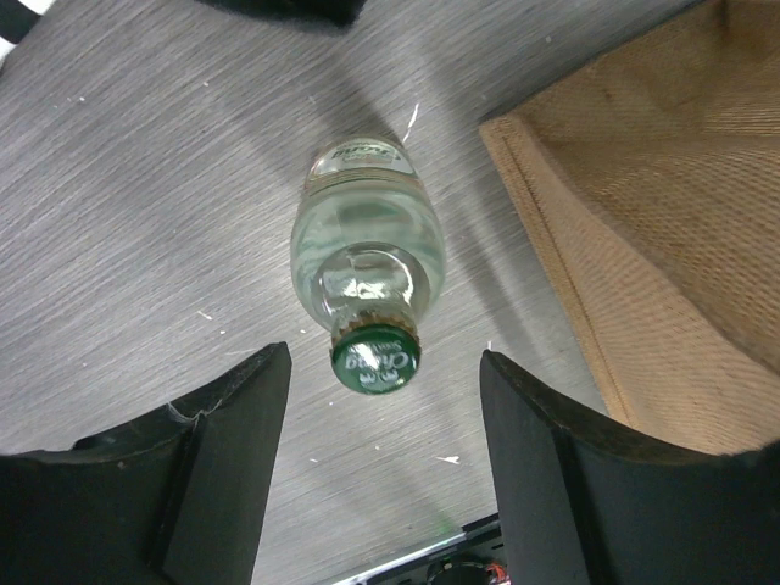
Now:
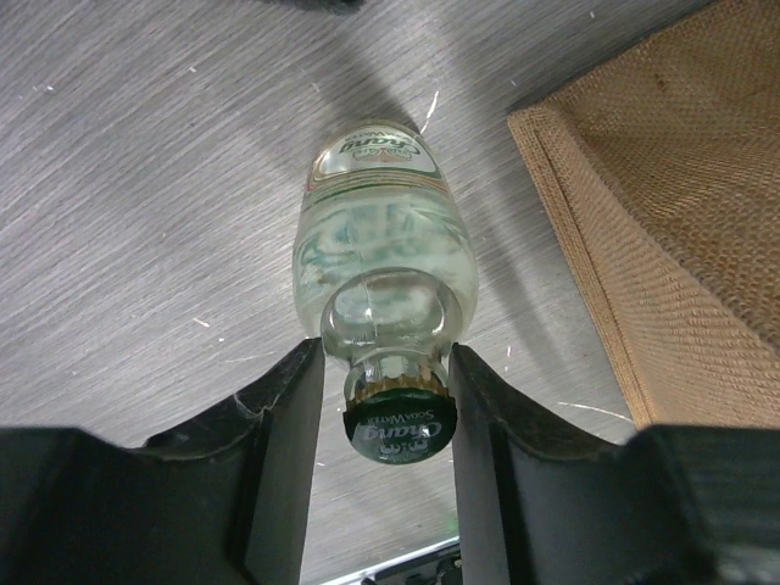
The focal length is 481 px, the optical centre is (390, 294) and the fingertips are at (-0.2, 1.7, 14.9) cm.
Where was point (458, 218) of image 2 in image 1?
[431, 209]
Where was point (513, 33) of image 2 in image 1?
[482, 54]
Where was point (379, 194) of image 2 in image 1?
[362, 185]
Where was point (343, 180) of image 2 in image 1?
[333, 178]
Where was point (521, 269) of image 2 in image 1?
[497, 267]
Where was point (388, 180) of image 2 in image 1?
[370, 176]
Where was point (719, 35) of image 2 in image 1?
[656, 57]
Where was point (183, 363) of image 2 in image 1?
[186, 355]
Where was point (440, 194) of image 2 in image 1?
[415, 188]
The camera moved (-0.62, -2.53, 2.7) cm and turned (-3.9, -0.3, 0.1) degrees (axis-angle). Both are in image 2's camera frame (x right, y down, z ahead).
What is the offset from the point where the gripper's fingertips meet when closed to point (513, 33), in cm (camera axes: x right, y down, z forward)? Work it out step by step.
Match in image 1: (482, 54)
Lens distortion: small
Without the rotation = (482, 54) rotated by (3.9, 0.3, -0.1) degrees = (488, 11)
Parallax in x = 488 - 513 = -25 px
Pixels from centre = 488 - 390 = 98 px
Depth = (focal length * move right - pixels from centre * move ahead) / parallax = (481 * (-0.62) - 98 * 2.7) / (-25) = (-298.22 - 264.6) / (-25) = -562.82 / (-25) = 22.5 cm
Right of the camera: about 5.8 cm
Down from the camera: about -12.4 cm
From the fingertips = (right, down, depth) - fingertips = (5.8, -12.4, 22.5) - (-0.2, 1.7, 14.9) = (6.0, -14.1, 7.6) cm
Would the fingertips close on that exact spot? no
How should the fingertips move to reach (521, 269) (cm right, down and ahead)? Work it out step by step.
Match in image 1: (497, 267)
Lens distortion: small
Without the rotation = (497, 267) rotated by (3.9, 0.3, -0.1) degrees = (500, 234)
Parallax in y = 234 - 269 = -35 px
Pixels from centre = 234 - 294 = -60 px
Depth = (focal length * move down - pixels from centre * move ahead) / parallax = (481 * (-2.53) - (-60) * 2.7) / (-35) = (-1216.93 - (-162)) / (-35) = -1054.93 / (-35) = 30.1 cm
Right of the camera = (x - centre x) * depth / focal length = (521 - 390) * 30.1 / 481 = 8.2 cm
Down from the camera = (y - centre y) * depth / focal length = (269 - 294) * 30.1 / 481 = -1.6 cm
From the fingertips = (right, down, depth) - fingertips = (8.2, -1.6, 30.1) - (-0.2, 1.7, 14.9) = (8.4, -3.3, 15.2) cm
Would the fingertips close on that exact spot? no
